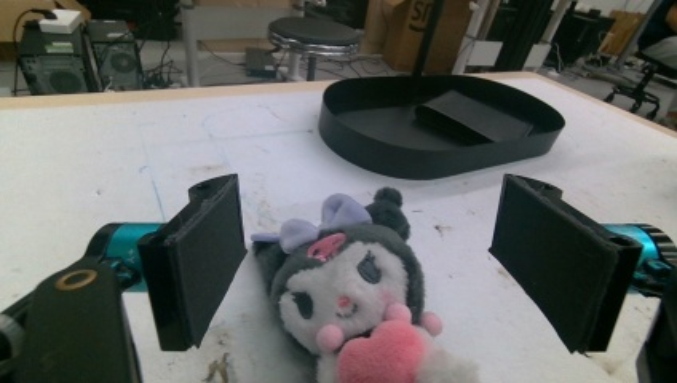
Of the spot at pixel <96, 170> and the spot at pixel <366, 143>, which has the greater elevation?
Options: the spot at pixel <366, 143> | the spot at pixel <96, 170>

the spot at pixel <366, 143>

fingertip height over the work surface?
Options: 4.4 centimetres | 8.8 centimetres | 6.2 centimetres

8.8 centimetres

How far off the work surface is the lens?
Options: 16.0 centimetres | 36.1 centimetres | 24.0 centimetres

16.0 centimetres

